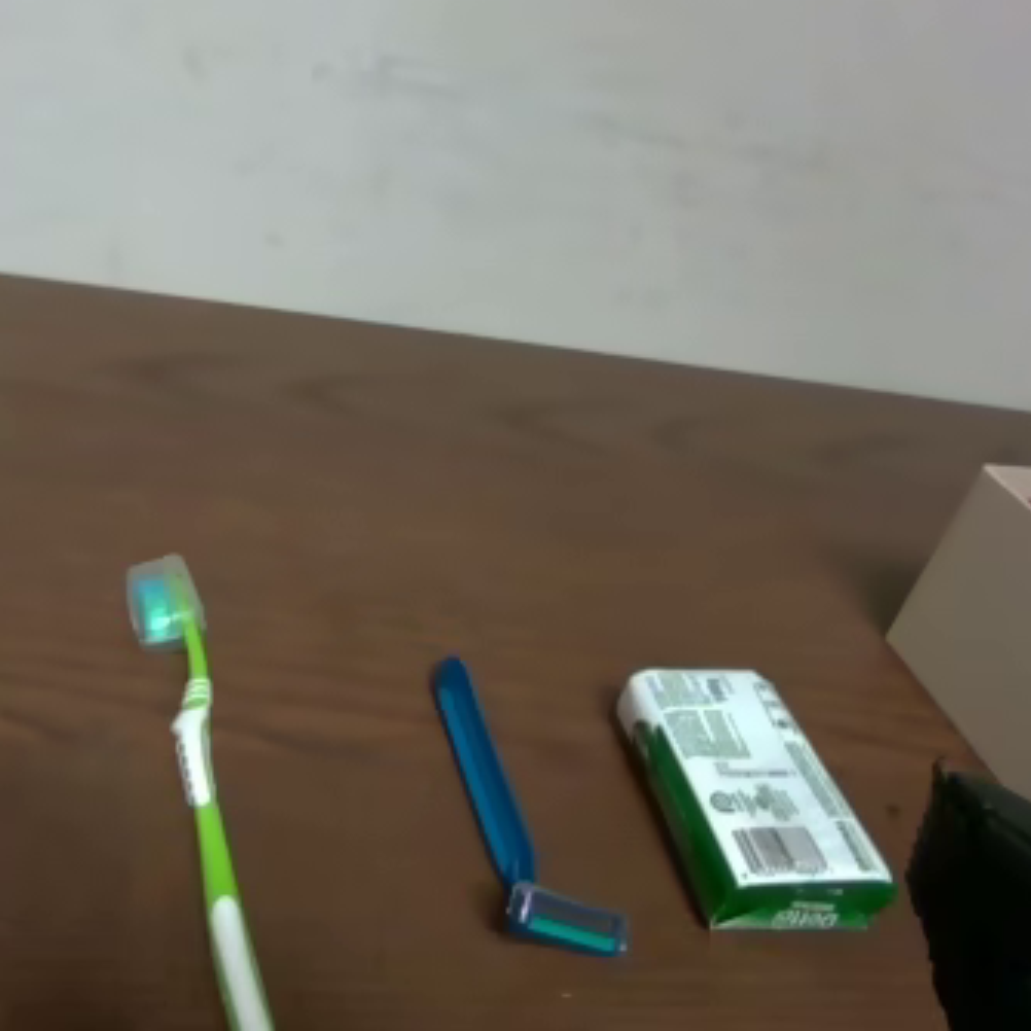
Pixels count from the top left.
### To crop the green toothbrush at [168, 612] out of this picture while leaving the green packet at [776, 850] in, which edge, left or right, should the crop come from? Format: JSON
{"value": "left"}

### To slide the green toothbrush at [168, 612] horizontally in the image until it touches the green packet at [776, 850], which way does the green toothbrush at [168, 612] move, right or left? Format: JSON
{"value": "right"}

